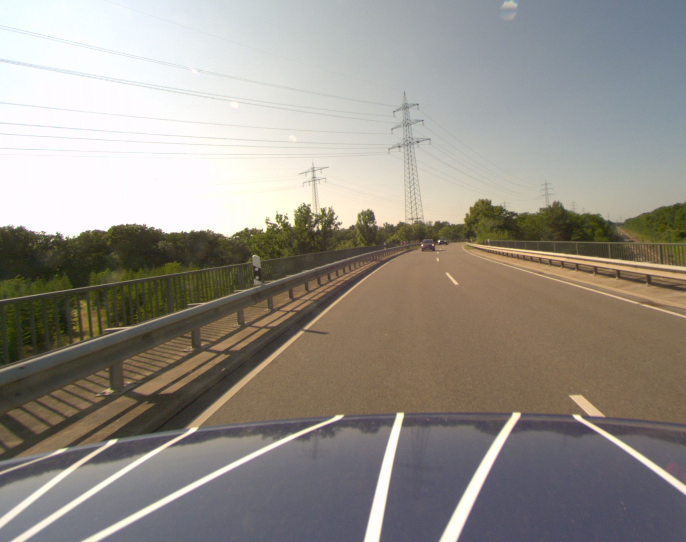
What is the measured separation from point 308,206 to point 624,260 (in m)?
23.1

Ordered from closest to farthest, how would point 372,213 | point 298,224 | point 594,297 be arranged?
point 594,297
point 298,224
point 372,213

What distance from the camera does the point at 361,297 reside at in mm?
10166

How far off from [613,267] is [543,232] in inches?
2599

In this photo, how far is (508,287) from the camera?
1168 centimetres

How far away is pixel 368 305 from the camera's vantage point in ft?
29.1

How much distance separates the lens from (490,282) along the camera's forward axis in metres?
13.1

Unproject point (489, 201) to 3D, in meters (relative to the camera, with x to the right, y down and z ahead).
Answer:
(30.28, -14.26, 66.89)

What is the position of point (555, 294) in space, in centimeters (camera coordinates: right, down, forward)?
(657, 75, 983)

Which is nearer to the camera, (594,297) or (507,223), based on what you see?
(594,297)

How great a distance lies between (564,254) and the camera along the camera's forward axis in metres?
14.6

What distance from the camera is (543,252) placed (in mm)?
17336

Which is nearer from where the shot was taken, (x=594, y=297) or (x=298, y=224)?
(x=594, y=297)

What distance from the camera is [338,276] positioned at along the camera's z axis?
1437cm

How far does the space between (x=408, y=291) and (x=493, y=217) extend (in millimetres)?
51936

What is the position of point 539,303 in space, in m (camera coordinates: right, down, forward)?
(5.29, 0.90, 8.66)

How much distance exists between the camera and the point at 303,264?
13224mm

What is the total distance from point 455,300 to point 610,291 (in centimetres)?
473

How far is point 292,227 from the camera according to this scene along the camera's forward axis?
97.9 feet

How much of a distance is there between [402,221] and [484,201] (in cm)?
1890

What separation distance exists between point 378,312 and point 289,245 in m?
18.4

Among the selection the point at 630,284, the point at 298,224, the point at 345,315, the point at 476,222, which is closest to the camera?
the point at 345,315
